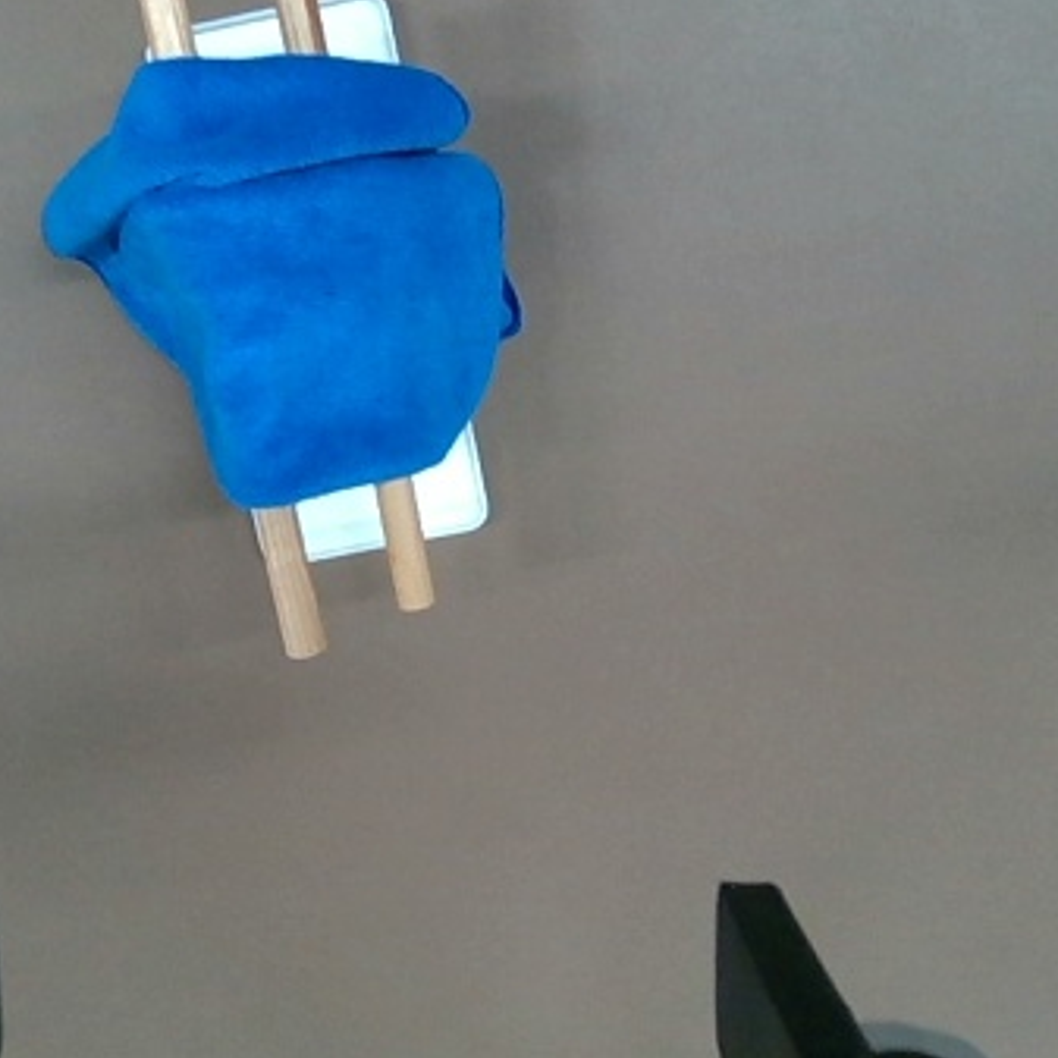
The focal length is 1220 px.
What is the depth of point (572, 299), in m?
0.545
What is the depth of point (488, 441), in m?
0.557
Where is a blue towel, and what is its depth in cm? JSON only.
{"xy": [280, 218], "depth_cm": 40.5}
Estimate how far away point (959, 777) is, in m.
0.588
